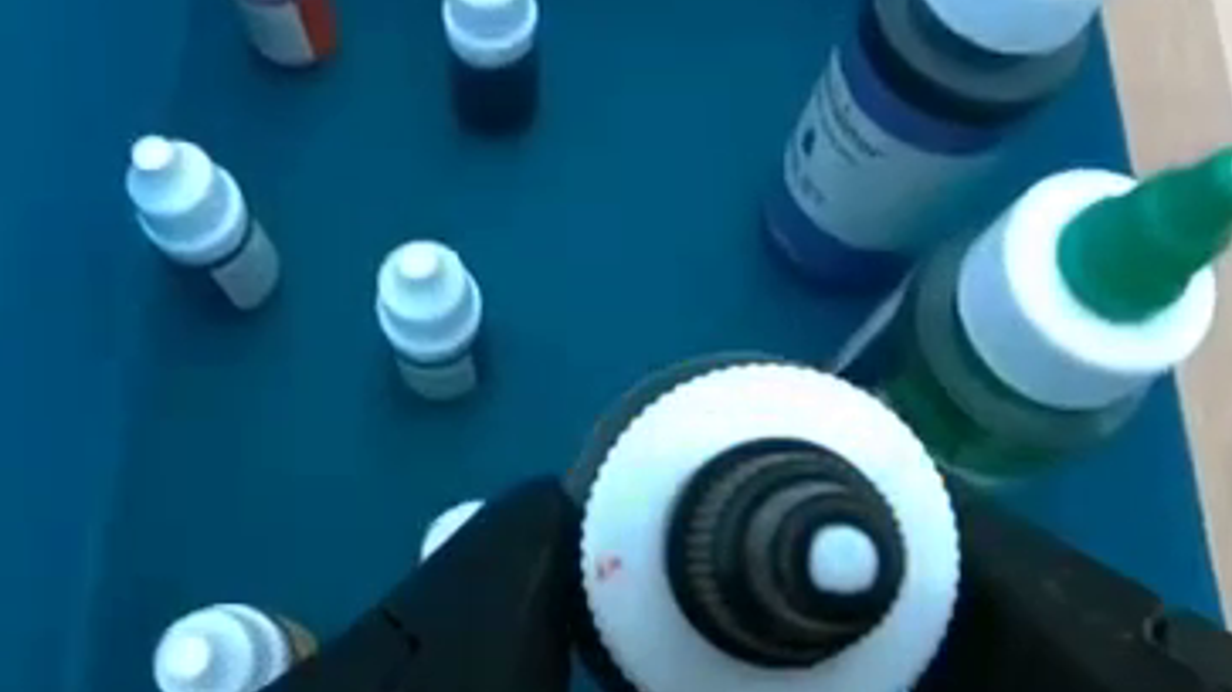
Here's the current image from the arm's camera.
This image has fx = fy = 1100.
xyz of the bottle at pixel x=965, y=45 relative to the camera, in centimeters, axes x right, y down, z forward. 5.0, -4.1, 16.0
